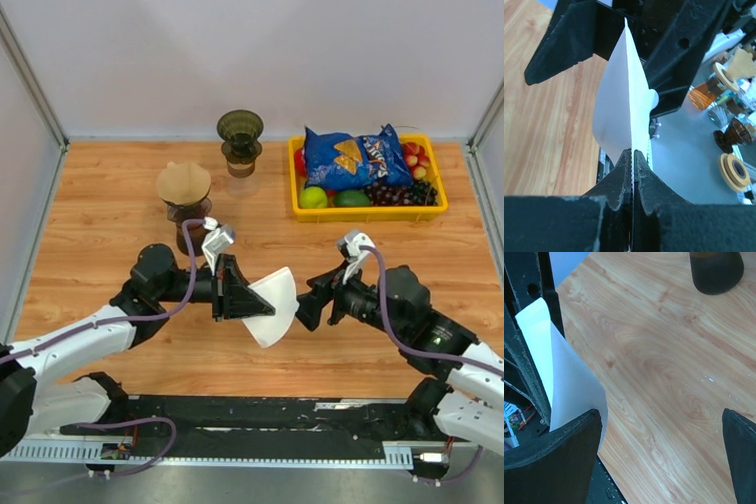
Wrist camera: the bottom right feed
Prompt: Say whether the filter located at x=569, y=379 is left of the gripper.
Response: yep

